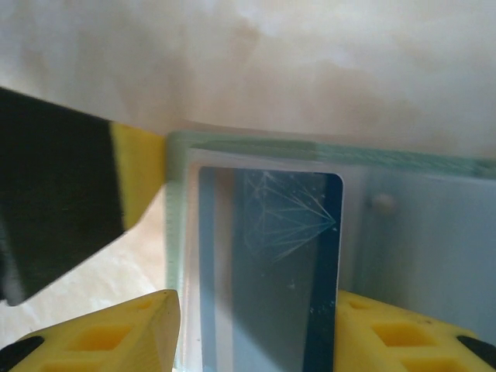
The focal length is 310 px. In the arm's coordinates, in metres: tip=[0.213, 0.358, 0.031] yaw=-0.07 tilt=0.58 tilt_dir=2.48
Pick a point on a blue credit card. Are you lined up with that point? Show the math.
Blue credit card: at (268, 256)
Where the gripper would land: (266, 288)
Error right in the image ≈ 0.000 m
Error up in the image ≈ 0.011 m
Image right, in the arm's axes = (cos(yaw), sin(yaw)) = (cos(-0.07), sin(-0.07)) = (0.998, -0.070)
Image up, in the arm's axes = (-sin(yaw), cos(yaw)) = (0.070, 0.998)
Move = error right * image right + error up * image up = 0.000 * (0.998, -0.070) + 0.011 * (0.070, 0.998) = (0.001, 0.011) m
Goal = tip + move = (0.213, 0.358) + (0.001, 0.011) = (0.214, 0.369) m
Length of the move = sqrt(0.001^2 + 0.011^2) = 0.011 m
Lined up (within 0.02 m)? 0.011 < 0.02, so yes
